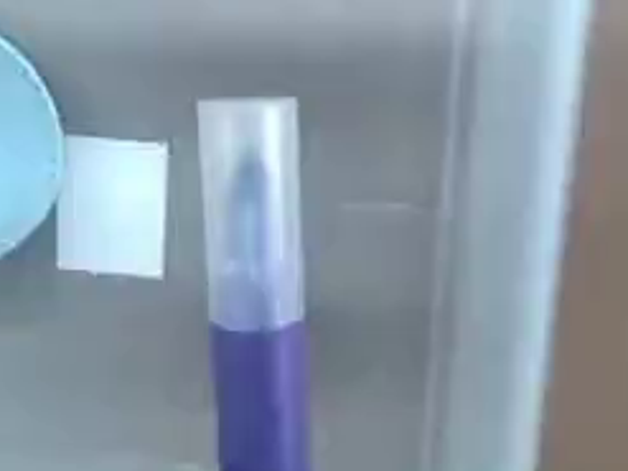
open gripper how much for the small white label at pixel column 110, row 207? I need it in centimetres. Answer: Roughly 3.5 cm.
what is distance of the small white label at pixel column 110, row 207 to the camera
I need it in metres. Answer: Roughly 0.321 m.
